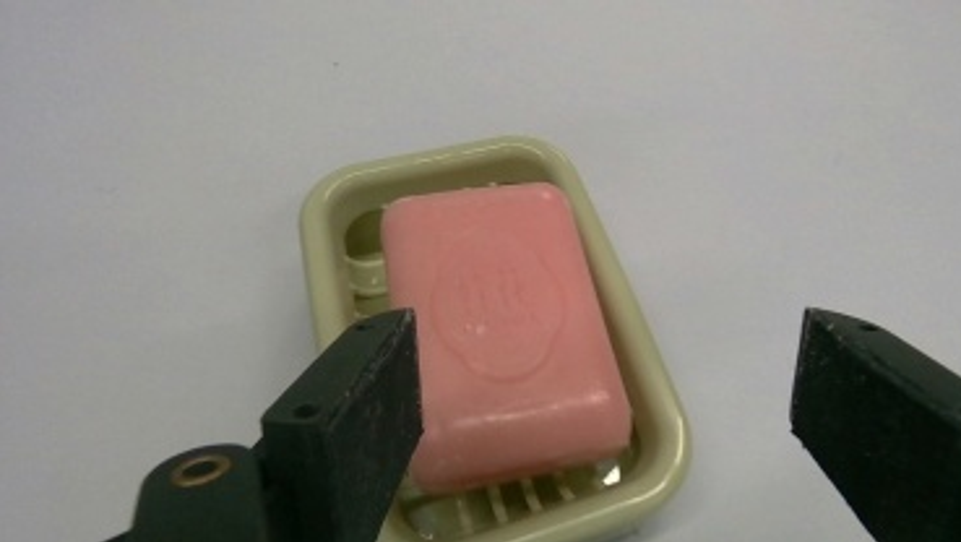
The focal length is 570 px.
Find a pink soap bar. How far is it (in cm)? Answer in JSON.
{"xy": [509, 324], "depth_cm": 13.8}
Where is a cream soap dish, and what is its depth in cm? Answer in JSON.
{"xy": [652, 485], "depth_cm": 13.4}
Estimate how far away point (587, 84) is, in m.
0.24
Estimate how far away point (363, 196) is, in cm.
17.2
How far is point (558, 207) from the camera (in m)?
0.16
